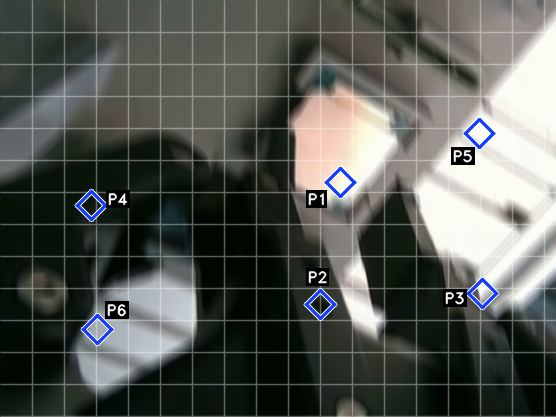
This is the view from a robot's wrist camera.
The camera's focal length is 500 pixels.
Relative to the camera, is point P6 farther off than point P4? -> yes
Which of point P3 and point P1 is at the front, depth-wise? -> point P1
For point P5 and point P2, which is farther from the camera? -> point P5
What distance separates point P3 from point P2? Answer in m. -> 0.219 m
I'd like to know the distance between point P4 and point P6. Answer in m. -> 0.234 m
